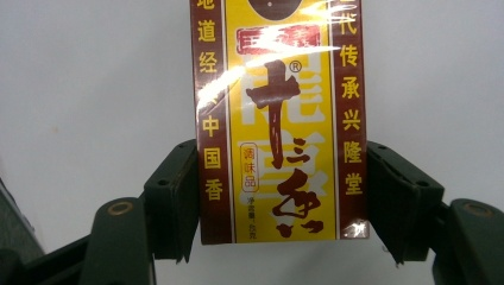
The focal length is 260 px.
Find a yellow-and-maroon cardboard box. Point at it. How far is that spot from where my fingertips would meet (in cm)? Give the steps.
Where the fingertips would meet: at (274, 159), depth: about 11.4 cm
Yellow-and-maroon cardboard box: at (278, 68), depth: about 8.2 cm
Ahead = object depth - fingertip depth = 8.2 - 11.4 = -3.2 cm
Right of the fingertips: about -0.1 cm
Down from the fingertips: about -3.1 cm
Straight-line distance = sqrt(ahead^2 + right^2 + down^2) = sqrt((-3.2)^2 + (-0.1)^2 + (-3.1)^2) = 4.5 cm
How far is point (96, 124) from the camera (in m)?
0.141
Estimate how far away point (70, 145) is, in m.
0.143
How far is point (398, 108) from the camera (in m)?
0.122
